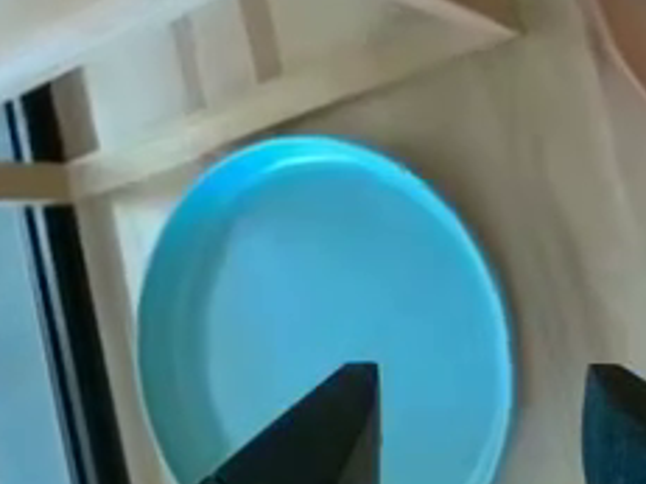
Depth to the point at (420,281), please.

368 millimetres.

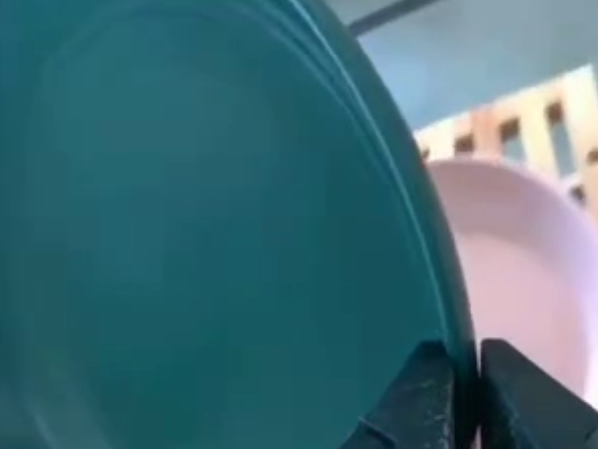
Depth to the point at (489,150), please.

359 millimetres.

